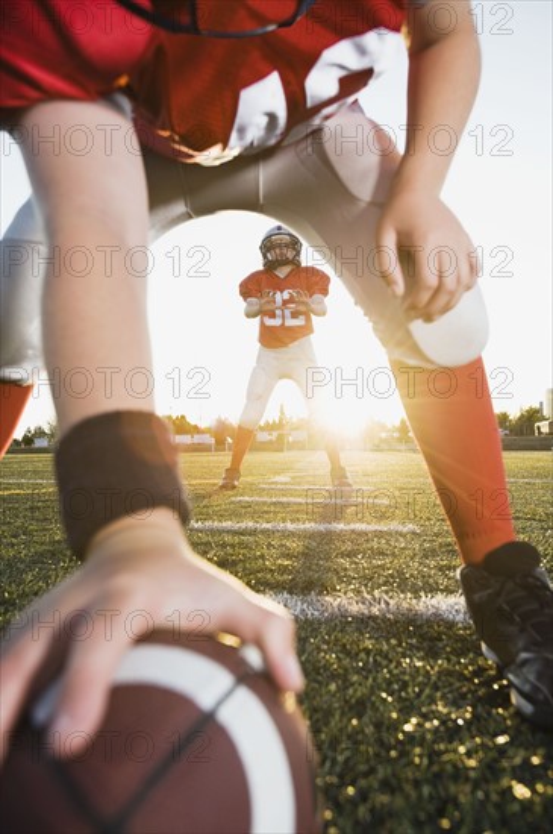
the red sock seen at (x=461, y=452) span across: 0.4 ft.
